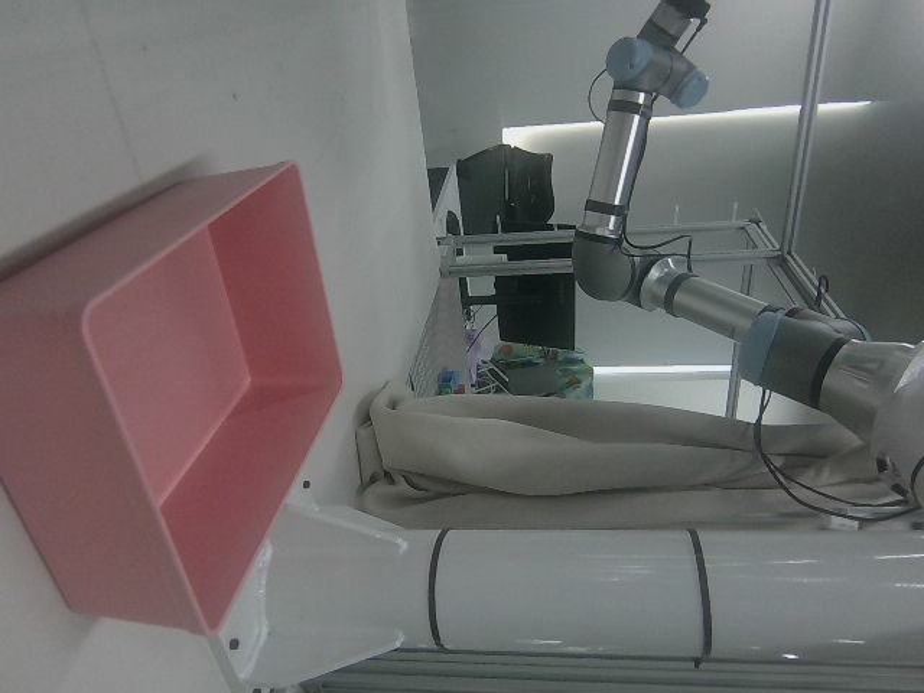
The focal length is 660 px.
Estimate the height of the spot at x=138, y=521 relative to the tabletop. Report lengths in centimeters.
8.6 cm
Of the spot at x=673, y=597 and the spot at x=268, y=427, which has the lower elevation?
the spot at x=268, y=427
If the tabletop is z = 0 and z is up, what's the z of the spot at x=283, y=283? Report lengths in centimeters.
6.2 cm
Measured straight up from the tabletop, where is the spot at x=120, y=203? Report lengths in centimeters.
0.0 cm
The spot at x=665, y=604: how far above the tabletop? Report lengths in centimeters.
41.8 cm
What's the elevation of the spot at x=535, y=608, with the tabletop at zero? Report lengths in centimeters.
29.6 cm
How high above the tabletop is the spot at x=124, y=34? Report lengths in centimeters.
0.0 cm
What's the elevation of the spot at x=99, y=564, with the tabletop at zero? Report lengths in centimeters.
4.4 cm
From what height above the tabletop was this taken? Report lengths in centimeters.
32.9 cm
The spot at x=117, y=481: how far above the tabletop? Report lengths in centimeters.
8.3 cm
